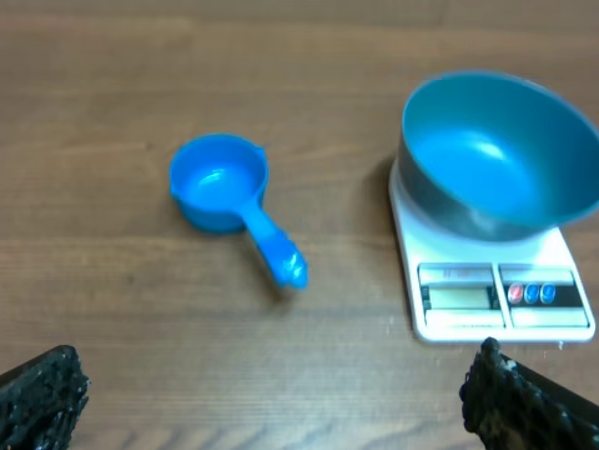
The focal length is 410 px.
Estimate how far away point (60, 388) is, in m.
0.087
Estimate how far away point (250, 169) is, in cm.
40.0
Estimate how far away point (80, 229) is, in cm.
37.6
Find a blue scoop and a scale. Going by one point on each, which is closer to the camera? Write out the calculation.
Blue scoop: pixel (220, 164), depth ≈ 40.7 cm
Scale: pixel (491, 289), depth ≈ 34.6 cm
Depths: 34.6 < 40.7
Closer to the camera: scale
